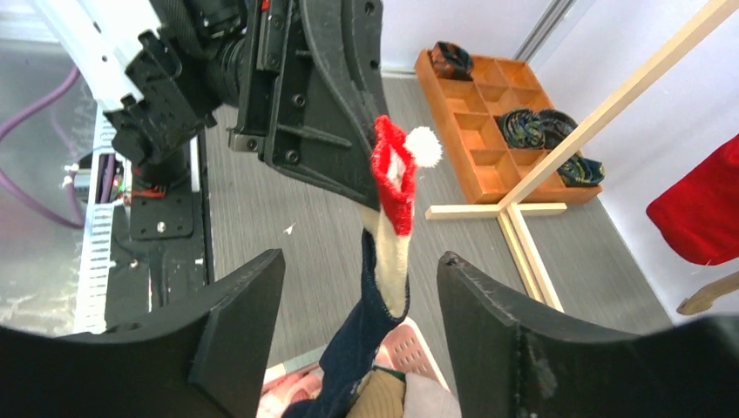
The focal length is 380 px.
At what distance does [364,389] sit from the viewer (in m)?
0.331

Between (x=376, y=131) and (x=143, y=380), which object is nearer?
(x=143, y=380)

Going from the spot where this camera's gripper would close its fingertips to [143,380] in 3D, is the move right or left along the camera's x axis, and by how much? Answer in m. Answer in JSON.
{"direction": "left", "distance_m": 0.032}

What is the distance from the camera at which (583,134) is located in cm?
46.3

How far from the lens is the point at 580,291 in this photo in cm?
60.4

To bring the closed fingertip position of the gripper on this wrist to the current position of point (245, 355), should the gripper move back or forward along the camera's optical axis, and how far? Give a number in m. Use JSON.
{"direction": "back", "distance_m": 0.044}

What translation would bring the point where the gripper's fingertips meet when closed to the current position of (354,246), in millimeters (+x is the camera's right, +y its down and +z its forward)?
(-12, 28, 382)

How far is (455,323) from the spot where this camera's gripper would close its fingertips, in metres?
0.045

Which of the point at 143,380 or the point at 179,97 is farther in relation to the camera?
the point at 179,97

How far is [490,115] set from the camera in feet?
2.283

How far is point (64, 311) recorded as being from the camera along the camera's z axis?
15.42 inches

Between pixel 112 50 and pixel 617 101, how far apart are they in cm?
50.0

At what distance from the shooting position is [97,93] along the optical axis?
1.194ft

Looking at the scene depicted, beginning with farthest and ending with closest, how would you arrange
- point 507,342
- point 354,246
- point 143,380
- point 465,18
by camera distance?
1. point 465,18
2. point 354,246
3. point 507,342
4. point 143,380

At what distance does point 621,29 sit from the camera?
2.269ft

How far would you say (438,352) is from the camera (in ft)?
1.594

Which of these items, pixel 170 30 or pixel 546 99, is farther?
pixel 546 99

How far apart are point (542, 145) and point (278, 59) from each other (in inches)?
24.11

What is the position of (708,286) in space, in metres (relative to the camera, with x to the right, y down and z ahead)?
(0.411, 0.087, 0.446)

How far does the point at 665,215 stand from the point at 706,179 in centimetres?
5.7

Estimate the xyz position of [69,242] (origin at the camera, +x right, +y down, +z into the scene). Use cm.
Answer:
(-33.9, 3.3, 42.7)

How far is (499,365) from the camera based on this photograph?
8.4 cm

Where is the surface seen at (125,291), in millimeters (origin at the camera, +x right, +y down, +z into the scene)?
(-268, 87, 418)

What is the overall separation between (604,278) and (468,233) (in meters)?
0.254

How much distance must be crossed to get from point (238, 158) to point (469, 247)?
1.227 ft

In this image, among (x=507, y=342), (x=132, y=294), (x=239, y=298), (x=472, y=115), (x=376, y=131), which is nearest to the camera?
(x=507, y=342)

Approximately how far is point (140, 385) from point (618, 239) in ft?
2.648
